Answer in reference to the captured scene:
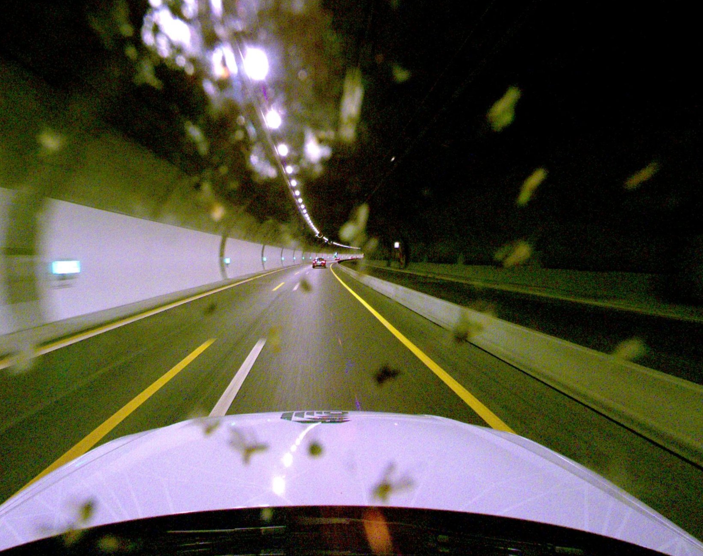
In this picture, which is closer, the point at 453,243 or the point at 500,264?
the point at 500,264

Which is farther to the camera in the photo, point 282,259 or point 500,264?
point 282,259

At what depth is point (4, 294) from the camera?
8096mm

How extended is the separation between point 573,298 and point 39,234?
15920 mm

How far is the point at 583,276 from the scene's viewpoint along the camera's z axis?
54.4 feet

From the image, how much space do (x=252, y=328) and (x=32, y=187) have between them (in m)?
5.91

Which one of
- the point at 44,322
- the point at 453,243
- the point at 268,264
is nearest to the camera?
the point at 44,322

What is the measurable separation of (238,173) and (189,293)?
24.7 ft

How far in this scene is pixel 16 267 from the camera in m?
8.42

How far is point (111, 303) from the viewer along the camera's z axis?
1237 centimetres

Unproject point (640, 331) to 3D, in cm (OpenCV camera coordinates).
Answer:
(545, 99, 864)

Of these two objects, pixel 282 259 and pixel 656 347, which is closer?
pixel 656 347

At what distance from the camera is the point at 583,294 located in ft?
50.7

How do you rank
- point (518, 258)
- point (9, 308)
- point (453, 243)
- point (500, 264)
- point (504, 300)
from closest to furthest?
1. point (9, 308)
2. point (504, 300)
3. point (518, 258)
4. point (500, 264)
5. point (453, 243)

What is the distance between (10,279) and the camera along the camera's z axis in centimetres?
829

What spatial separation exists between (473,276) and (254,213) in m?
17.4

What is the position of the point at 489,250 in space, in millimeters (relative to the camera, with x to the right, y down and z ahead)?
(7920, -1663, 25394)

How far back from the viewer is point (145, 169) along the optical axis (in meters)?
12.8

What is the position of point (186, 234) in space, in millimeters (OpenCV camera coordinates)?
(-8393, -2154, 19988)

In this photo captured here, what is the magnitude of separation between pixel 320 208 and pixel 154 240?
40294 mm

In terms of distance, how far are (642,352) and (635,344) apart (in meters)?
0.63

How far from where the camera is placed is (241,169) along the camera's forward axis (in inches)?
833

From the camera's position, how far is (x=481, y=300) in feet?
47.6
